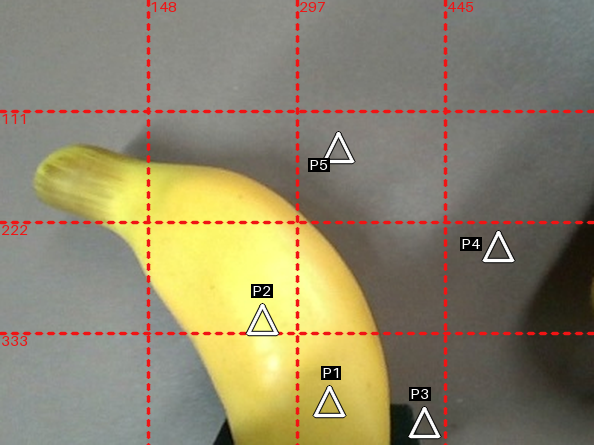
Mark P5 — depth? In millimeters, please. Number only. 165
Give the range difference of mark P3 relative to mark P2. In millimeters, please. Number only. 38
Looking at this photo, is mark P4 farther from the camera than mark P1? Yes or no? yes
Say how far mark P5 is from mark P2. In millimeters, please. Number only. 60
